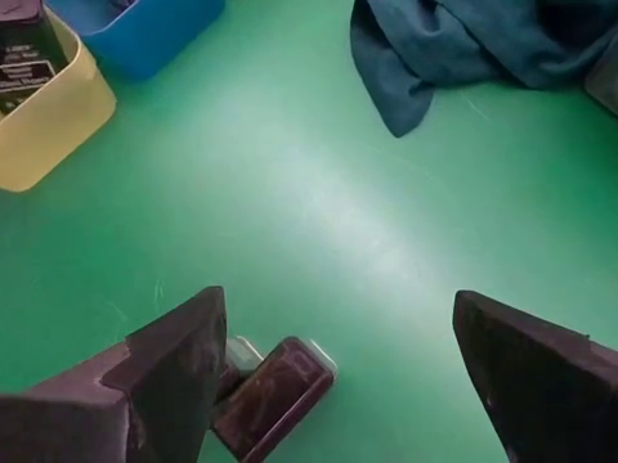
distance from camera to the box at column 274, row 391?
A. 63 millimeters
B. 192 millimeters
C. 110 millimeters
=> B. 192 millimeters
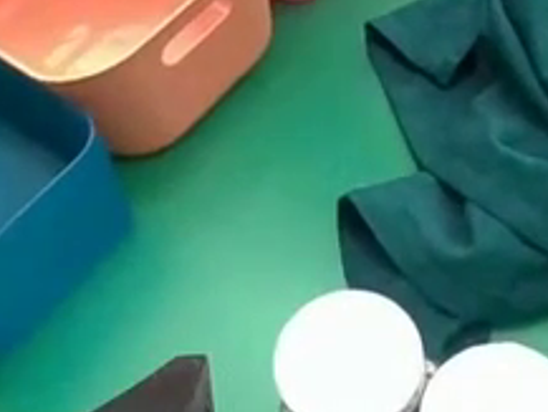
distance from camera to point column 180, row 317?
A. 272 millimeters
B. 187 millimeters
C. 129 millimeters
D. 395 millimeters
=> D. 395 millimeters
